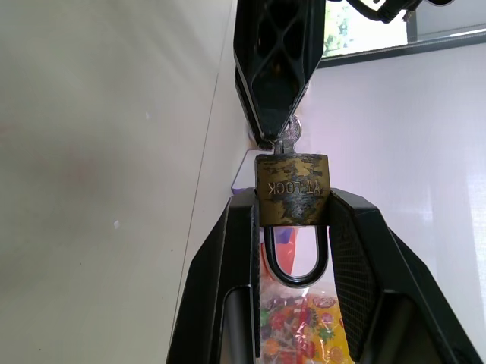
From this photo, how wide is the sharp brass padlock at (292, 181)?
0.024 m
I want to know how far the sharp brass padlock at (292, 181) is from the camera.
0.097 m
